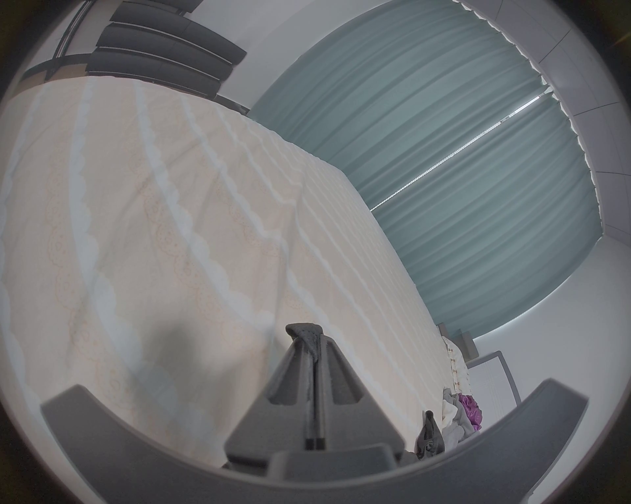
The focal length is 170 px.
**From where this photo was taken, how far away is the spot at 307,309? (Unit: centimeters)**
17.1 cm

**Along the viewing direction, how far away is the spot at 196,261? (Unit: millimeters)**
108 mm

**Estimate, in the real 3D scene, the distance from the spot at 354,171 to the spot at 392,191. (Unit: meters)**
0.340 m

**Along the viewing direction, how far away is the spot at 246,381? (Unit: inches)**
3.5 in

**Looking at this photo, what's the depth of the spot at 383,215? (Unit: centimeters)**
129.0 cm

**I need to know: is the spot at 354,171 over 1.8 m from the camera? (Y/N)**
N

